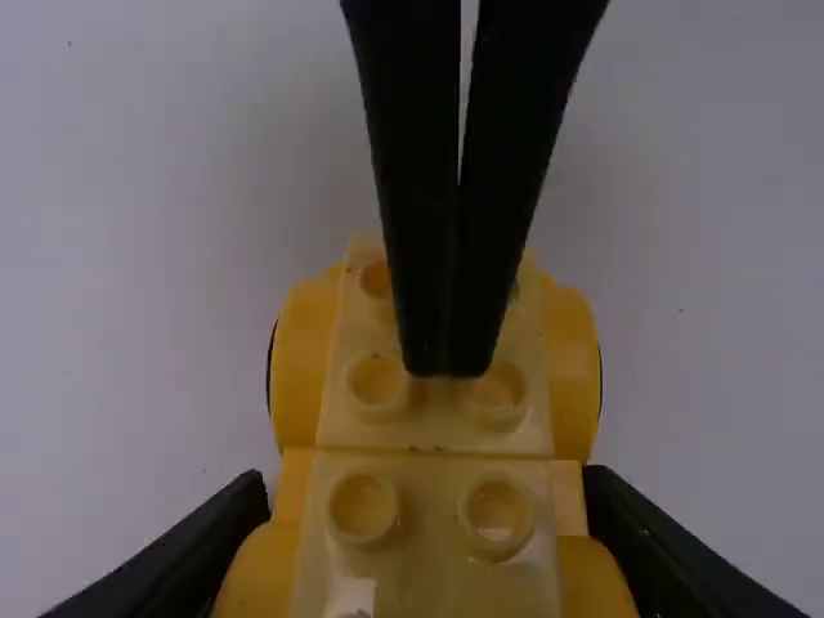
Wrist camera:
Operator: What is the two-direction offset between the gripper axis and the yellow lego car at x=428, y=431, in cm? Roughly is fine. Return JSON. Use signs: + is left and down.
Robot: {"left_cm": 0, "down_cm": -3}
